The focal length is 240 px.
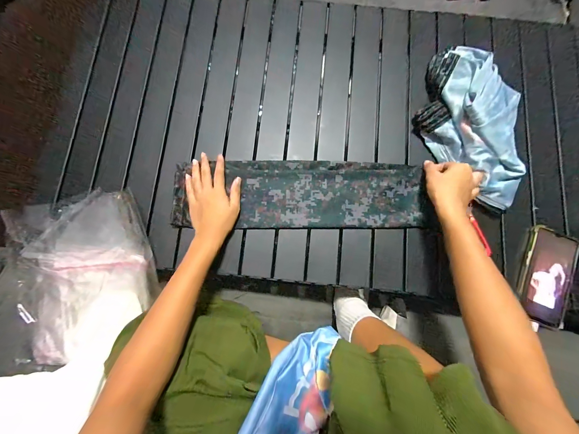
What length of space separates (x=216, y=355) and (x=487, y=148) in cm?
56.4

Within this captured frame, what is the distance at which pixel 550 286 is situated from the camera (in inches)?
16.59

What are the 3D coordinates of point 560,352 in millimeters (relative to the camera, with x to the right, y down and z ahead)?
(571, 285, 513)

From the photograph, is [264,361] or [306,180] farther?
[306,180]

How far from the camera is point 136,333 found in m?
0.318

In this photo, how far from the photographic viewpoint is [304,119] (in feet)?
1.588

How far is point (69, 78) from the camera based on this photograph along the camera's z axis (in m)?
0.485

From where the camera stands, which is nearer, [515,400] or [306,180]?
[515,400]

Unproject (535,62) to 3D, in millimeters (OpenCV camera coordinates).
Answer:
(508, -319, 504)

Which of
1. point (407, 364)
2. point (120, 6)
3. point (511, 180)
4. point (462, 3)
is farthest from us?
point (462, 3)

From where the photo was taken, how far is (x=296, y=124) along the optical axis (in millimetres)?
483

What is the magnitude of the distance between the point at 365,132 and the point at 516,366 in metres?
0.404

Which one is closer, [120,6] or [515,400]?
[515,400]

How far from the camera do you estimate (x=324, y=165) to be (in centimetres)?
46.2

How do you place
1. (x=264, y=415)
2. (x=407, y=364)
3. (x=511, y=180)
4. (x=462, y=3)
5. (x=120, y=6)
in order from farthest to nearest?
(x=462, y=3) > (x=120, y=6) > (x=511, y=180) > (x=264, y=415) > (x=407, y=364)

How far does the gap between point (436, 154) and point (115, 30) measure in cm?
70.5

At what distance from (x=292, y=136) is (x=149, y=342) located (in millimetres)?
403

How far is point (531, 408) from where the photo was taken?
0.227m

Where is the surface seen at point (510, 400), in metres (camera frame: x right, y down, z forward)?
(0.219, 0.182, 0.242)

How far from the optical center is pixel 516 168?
438 mm

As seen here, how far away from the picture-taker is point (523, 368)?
0.251 meters

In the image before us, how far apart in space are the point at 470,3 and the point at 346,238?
4.472 ft

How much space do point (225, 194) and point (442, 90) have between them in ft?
1.458
